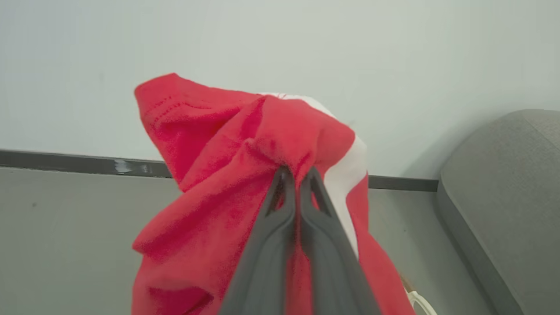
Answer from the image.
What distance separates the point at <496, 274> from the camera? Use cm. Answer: Approximately 50.0 centimeters.
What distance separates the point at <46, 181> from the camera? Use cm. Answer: Approximately 59.1 centimeters.
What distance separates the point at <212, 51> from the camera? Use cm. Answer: Approximately 45.6 centimeters.
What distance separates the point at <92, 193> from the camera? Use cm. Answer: Approximately 59.1 centimeters.
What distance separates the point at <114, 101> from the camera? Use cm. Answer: Approximately 51.2 centimeters.
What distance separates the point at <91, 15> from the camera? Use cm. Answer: Approximately 40.6 centimeters.
